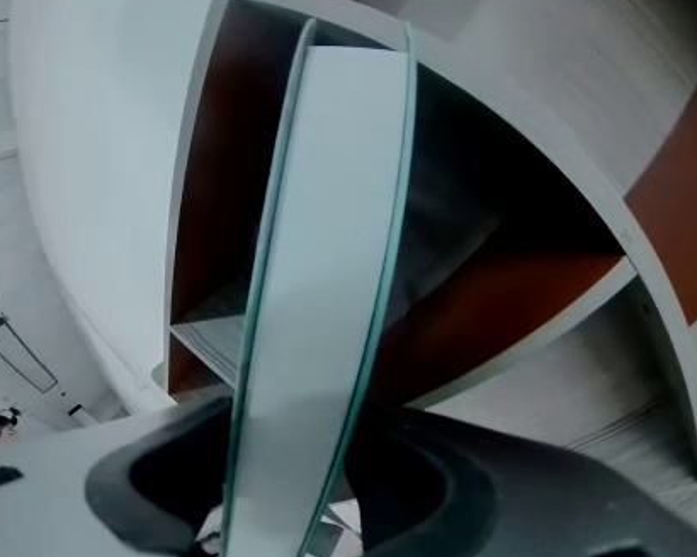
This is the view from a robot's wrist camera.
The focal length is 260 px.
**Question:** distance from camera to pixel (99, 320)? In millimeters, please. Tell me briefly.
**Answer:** It's about 939 millimetres away.

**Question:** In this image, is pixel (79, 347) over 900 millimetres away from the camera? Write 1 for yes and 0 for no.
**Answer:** 1

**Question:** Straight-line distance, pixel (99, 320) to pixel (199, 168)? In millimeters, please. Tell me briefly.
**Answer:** Roughly 1460 millimetres in a straight line.

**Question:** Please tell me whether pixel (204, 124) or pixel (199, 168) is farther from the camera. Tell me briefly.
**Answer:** It would be pixel (199, 168).

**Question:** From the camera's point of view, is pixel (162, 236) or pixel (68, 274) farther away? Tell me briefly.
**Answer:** Probably pixel (68, 274).

